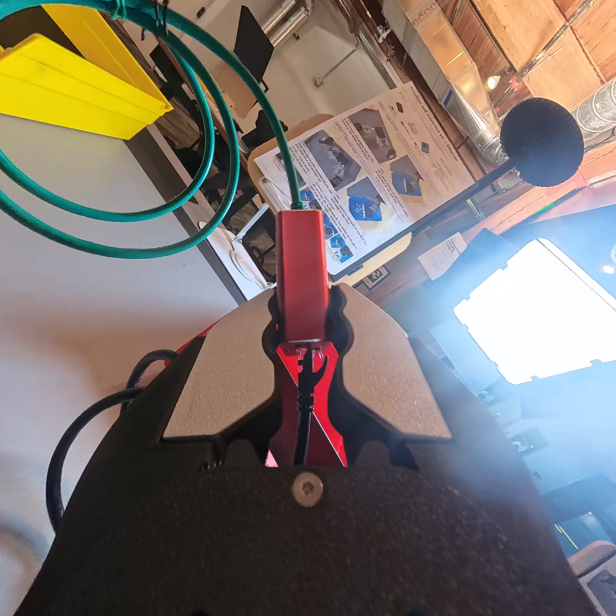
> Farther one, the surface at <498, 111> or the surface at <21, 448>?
The surface at <498, 111>.
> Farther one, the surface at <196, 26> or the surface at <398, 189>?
The surface at <398, 189>.
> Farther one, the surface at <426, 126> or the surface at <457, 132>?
The surface at <457, 132>.
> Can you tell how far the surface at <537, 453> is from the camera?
56 centimeters.
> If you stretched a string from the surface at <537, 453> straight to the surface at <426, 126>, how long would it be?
77 centimeters.
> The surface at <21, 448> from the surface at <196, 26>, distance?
24 centimeters.
